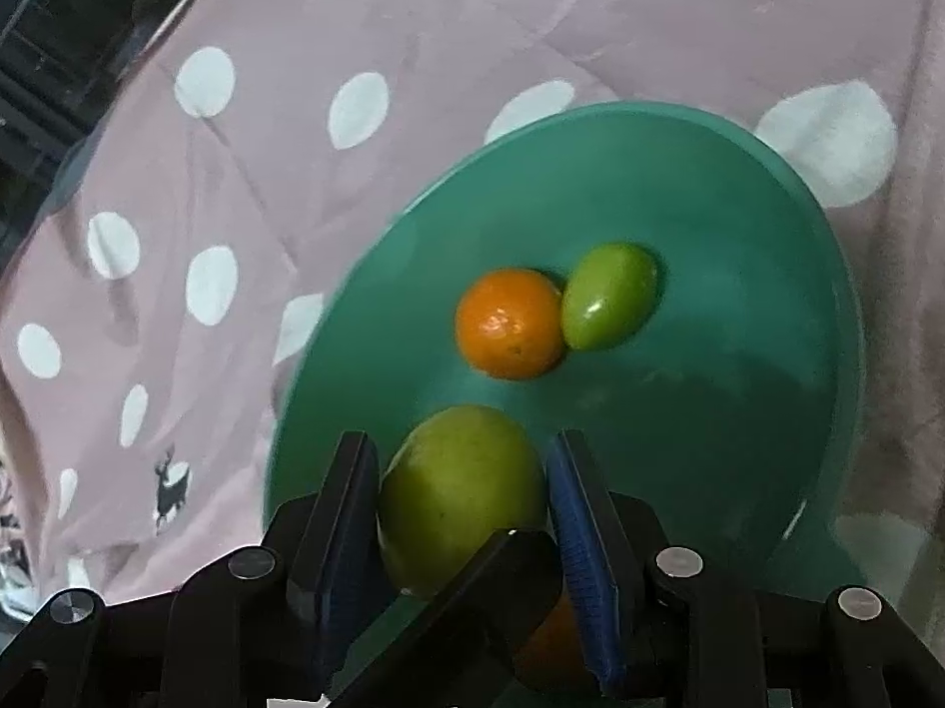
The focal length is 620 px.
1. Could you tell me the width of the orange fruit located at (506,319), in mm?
Looks like 43 mm.
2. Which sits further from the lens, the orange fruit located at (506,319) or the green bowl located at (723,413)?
The orange fruit is deeper.
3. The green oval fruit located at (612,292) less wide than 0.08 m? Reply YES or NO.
YES
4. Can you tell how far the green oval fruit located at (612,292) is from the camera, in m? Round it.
Close to 0.22 m.
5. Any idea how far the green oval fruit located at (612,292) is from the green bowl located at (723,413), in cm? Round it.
Just about 6 cm.
